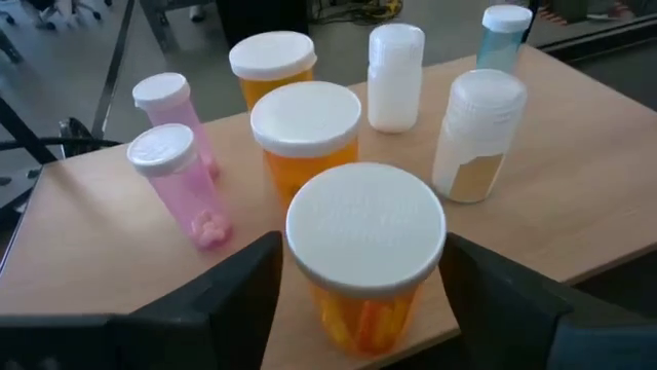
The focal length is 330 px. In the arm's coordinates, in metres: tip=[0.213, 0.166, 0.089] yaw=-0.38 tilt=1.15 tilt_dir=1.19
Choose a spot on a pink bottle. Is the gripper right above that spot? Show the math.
Pink bottle: pixel (162, 154)
Going straight down, the gripper lands at: (362, 246)
Gap right in the image ≈ -0.076 m
Gap up in the image ≈ 0.036 m
Image right, in the arm's axes = (cos(yaw), sin(yaw)) = (cos(-0.38), sin(-0.38)) = (0.929, -0.371)
Image up, in the arm's axes = (-sin(yaw), cos(yaw)) = (0.371, 0.929)
Move = gap right × image right + gap up × image up = -0.076 × (0.929, -0.371) + 0.036 × (0.371, 0.929) = (-0.057, 0.062) m
New position = tip + move = (0.213, 0.166) + (-0.057, 0.062) = (0.156, 0.228) m
Distance to move = √((-0.057)² + 0.062²) = 0.084 m
Lined up (within 0.02 m)? 0.084 ≥ 0.02, so no
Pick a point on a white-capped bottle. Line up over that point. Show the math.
White-capped bottle: pixel (397, 37)
Going straight down, the gripper lands at: (362, 246)
Gap right in the image ≈ 0.028 m
Gap up in the image ≈ 0.131 m
Image right, in the arm's axes = (cos(yaw), sin(yaw)) = (cos(-0.38), sin(-0.38)) = (0.929, -0.371)
Image up, in the arm's axes = (-sin(yaw), cos(yaw)) = (0.371, 0.929)
Move = gap right × image right + gap up × image up = 0.028 × (0.929, -0.371) + 0.131 × (0.371, 0.929) = (0.075, 0.111) m
New position = tip + move = (0.213, 0.166) + (0.075, 0.111) = (0.288, 0.277) m
Distance to move = √(0.075² + 0.111²) = 0.134 m
Lined up before the move (within 0.02 m)? 0.134 ≥ 0.02, so no
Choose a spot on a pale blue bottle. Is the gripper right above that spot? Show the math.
Pale blue bottle: pixel (507, 19)
Going straight down, the gripper lands at: (362, 246)
Gap right in the image ≈ 0.094 m
Gap up in the image ≈ 0.145 m
Image right, in the arm's axes = (cos(yaw), sin(yaw)) = (cos(-0.38), sin(-0.38)) = (0.929, -0.371)
Image up, in the arm's axes = (-sin(yaw), cos(yaw)) = (0.371, 0.929)
Move = gap right × image right + gap up × image up = 0.094 × (0.929, -0.371) + 0.145 × (0.371, 0.929) = (0.141, 0.100) m
New position = tip + move = (0.213, 0.166) + (0.141, 0.100) = (0.354, 0.266) m
Distance to move = √(0.141² + 0.100²) = 0.173 m
Lined up (within 0.02 m)? 0.173 ≥ 0.02, so no
